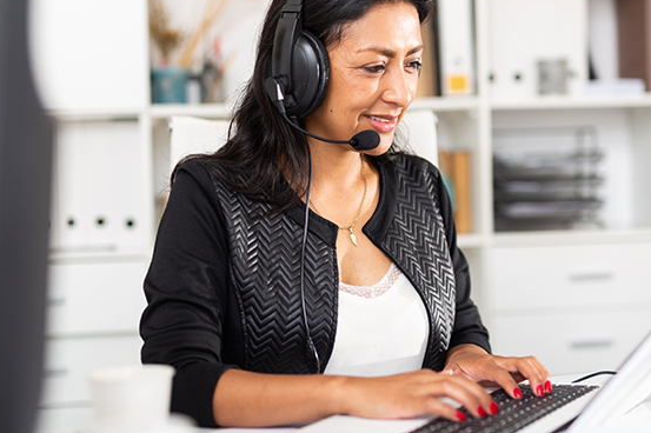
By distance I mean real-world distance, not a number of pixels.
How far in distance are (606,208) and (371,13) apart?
1.73 metres

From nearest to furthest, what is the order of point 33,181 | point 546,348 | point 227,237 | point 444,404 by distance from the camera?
point 33,181
point 444,404
point 227,237
point 546,348

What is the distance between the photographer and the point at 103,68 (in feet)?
7.22

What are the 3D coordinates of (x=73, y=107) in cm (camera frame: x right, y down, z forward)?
(-77, -33, 220)

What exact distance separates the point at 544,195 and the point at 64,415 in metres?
1.62

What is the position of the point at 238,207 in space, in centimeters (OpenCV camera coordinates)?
(-14, -1, 117)

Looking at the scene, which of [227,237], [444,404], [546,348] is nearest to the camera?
[444,404]

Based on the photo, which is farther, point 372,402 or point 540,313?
point 540,313

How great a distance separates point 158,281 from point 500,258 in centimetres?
146

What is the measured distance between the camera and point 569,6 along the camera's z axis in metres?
2.35

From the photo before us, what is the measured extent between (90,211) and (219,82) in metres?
0.58

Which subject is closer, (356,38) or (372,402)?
(372,402)

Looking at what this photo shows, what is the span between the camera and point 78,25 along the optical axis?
2.18m

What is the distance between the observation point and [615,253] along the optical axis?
7.49 feet

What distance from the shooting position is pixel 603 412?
0.63 meters

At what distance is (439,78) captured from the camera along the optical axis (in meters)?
2.30

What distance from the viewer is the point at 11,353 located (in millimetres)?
342

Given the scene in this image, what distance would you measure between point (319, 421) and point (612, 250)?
1.77 meters

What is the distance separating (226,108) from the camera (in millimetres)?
2216

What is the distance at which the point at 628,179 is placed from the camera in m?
2.62

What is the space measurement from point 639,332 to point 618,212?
511 millimetres

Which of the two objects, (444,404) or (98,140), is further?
(98,140)

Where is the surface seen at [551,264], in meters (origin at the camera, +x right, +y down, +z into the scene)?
(0.72, 0.15, 2.27)
